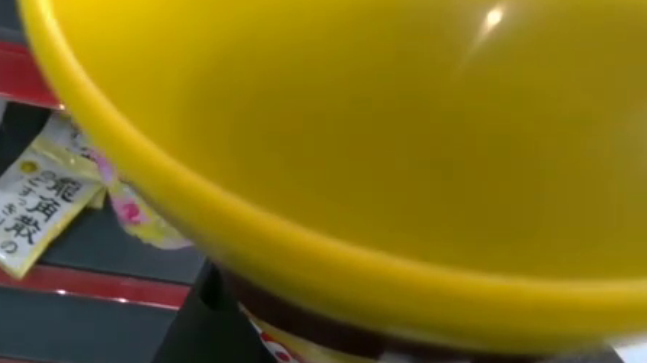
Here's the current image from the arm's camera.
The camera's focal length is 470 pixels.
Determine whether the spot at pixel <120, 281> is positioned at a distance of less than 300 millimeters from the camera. no
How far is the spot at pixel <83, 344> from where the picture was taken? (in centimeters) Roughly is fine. It's roughly 96 centimeters from the lens.
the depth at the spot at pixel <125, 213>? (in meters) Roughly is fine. I'd say 0.65 meters.
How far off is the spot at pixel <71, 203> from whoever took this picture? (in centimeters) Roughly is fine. The depth is 67 centimeters.
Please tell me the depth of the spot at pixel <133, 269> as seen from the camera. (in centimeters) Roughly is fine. Approximately 66 centimeters.
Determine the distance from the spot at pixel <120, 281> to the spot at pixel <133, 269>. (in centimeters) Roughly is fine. Best guess: 2 centimeters.
